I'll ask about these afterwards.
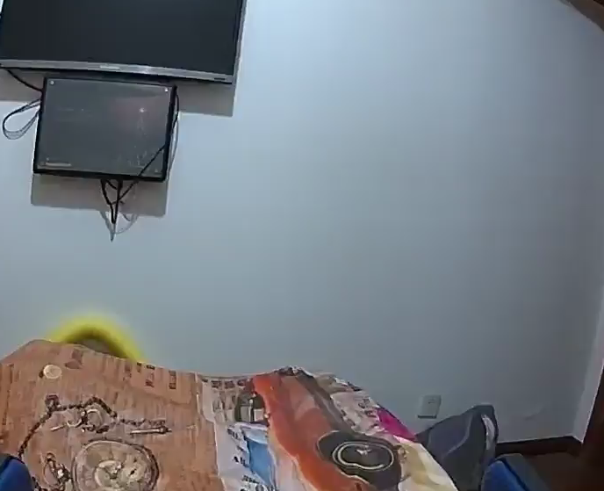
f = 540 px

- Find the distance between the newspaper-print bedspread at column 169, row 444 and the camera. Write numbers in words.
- Seventy-six centimetres.
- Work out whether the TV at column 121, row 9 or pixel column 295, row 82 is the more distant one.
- Pixel column 295, row 82.
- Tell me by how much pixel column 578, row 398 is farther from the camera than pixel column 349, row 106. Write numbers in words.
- Forty-six centimetres.
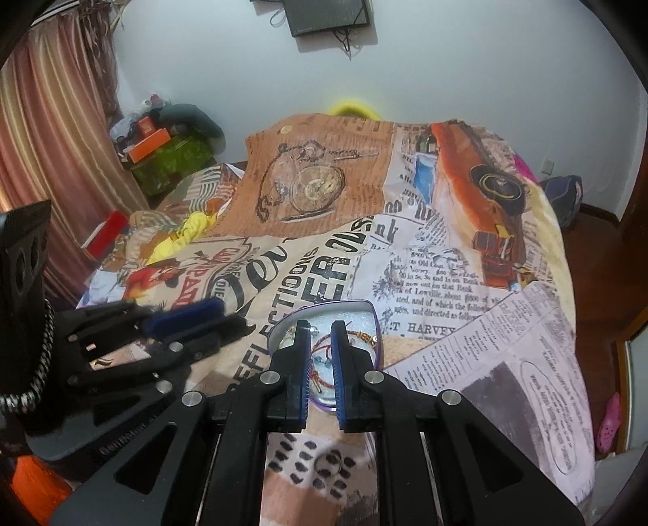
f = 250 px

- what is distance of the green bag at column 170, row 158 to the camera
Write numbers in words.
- One hundred twenty-five centimetres.
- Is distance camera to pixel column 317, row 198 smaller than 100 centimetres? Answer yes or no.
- Yes.
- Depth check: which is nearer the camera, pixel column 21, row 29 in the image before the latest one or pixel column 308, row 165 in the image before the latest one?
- Pixel column 21, row 29 in the image before the latest one.
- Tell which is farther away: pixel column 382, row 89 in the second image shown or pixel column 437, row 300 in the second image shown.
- Pixel column 382, row 89 in the second image shown.
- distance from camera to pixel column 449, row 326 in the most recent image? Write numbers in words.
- Twenty-one centimetres.
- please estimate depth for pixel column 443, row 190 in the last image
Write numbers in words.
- Forty-six centimetres.
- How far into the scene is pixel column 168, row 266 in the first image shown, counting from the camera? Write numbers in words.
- One hundred sixty-one centimetres.
